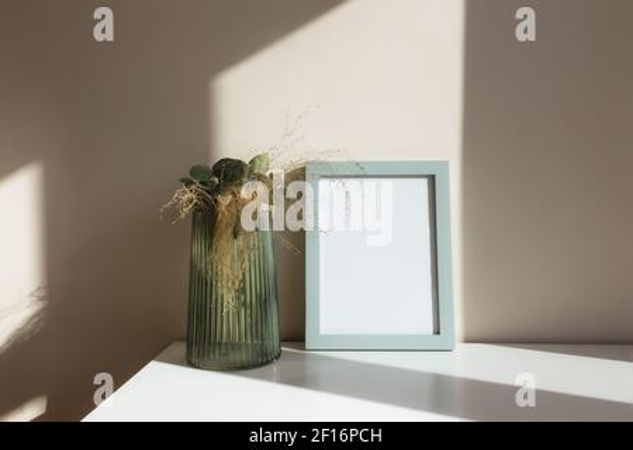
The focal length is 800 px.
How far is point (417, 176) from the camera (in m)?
1.066
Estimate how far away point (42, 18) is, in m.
1.081
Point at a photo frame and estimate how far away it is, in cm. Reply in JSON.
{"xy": [379, 256], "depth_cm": 106.3}
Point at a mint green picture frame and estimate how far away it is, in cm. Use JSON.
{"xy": [439, 259], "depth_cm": 105.1}
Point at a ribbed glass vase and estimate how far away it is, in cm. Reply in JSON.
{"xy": [237, 317], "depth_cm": 98.2}
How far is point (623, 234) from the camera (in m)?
1.076
